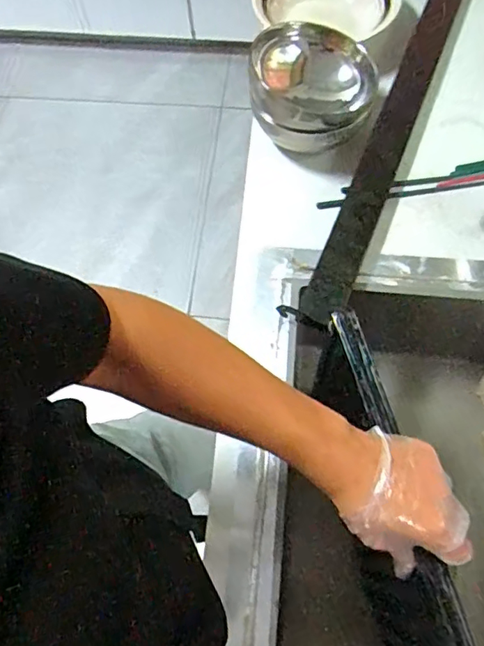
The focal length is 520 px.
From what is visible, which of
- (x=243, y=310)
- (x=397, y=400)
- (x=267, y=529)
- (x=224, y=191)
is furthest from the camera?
(x=224, y=191)

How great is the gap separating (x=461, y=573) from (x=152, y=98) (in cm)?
169.7

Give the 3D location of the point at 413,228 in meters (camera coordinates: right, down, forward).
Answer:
(0.233, -0.129, 0.711)

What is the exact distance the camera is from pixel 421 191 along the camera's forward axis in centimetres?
73.1

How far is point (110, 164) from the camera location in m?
1.82

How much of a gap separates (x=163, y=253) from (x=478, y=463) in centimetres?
128.5

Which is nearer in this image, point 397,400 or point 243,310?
point 243,310

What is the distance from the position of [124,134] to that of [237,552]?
1.61m

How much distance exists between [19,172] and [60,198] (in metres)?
0.18

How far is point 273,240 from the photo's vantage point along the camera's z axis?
2.386 feet

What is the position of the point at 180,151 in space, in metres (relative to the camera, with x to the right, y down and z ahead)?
(-0.218, -0.604, 1.806)

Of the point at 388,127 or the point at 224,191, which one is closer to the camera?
the point at 388,127

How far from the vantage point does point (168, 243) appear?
1826mm

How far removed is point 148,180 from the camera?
1794 mm

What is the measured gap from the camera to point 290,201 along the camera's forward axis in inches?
28.86

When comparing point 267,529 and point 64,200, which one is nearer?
point 267,529

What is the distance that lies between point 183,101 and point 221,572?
1.68 metres

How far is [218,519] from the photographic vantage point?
0.58 m

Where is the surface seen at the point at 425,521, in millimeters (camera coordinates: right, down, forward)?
(141, 153, 412)

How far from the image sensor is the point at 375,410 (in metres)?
0.53

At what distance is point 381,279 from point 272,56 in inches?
13.49

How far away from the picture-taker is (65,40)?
1.86 meters

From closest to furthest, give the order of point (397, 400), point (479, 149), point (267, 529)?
1. point (267, 529)
2. point (479, 149)
3. point (397, 400)
